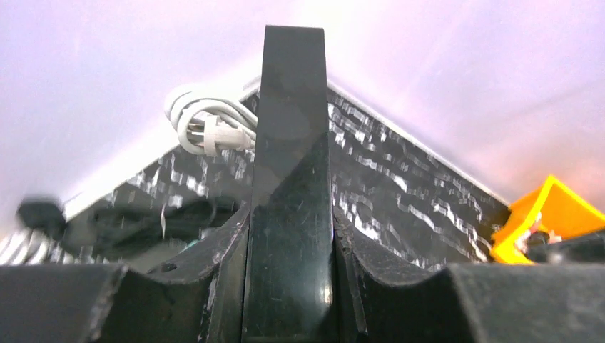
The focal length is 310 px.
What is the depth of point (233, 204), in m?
0.401
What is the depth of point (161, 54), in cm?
35.8
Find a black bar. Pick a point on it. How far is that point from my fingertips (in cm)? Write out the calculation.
Where the fingertips would meet: pixel (291, 211), depth ~ 14.9 cm
Black bar: pixel (288, 309), depth ~ 9.4 cm
Ahead = object depth - fingertip depth = 9.4 - 14.9 = -5.5 cm
Right of the fingertips ~ 0.0 cm
Down from the fingertips ~ 2.4 cm
Straight-line distance = sqrt(ahead**2 + right**2 + down**2) = sqrt((-5.5)**2 + 0.0**2 + 2.4**2) = 6.0 cm
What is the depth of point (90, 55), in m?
0.287
